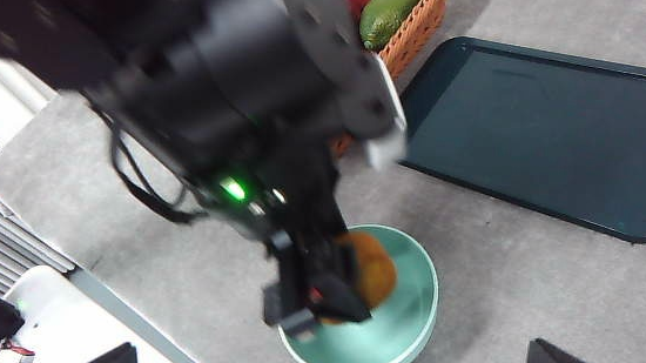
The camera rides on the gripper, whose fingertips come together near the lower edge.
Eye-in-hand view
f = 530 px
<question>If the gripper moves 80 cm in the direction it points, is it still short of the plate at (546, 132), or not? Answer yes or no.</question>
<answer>No.</answer>
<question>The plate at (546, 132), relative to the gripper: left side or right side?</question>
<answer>From what I can see, right.</answer>
